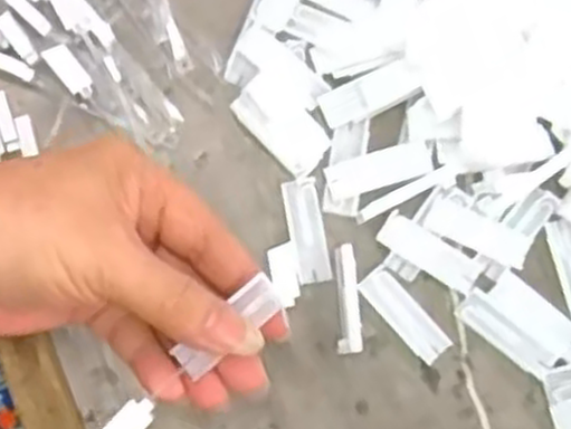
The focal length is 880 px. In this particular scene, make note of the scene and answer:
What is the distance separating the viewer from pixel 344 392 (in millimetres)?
355

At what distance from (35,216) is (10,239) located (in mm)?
10

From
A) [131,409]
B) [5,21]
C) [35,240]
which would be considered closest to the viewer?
[35,240]

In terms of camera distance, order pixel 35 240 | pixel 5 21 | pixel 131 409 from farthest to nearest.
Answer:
1. pixel 5 21
2. pixel 131 409
3. pixel 35 240

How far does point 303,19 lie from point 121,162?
0.388ft

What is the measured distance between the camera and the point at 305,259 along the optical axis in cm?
35.8

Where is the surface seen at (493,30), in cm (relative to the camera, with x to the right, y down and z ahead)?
(8.1, -7.2, 35.5)

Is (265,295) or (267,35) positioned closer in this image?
(265,295)

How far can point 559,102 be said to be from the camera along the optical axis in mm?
363

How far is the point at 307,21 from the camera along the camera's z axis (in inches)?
14.71

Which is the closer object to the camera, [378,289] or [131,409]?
[131,409]

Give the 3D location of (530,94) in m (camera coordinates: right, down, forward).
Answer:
(0.097, -0.048, 0.360)

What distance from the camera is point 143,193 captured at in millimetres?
297

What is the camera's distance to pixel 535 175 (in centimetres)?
36.0

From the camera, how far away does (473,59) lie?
1.168ft

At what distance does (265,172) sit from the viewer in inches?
14.51

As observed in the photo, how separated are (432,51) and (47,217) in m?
0.171

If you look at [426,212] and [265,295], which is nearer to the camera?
[265,295]

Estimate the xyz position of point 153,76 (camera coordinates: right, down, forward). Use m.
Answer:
(-0.056, -0.059, 0.371)

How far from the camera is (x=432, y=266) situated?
1.191 ft

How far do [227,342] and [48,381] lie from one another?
77mm

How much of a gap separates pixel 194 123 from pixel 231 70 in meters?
0.028

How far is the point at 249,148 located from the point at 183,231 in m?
0.076
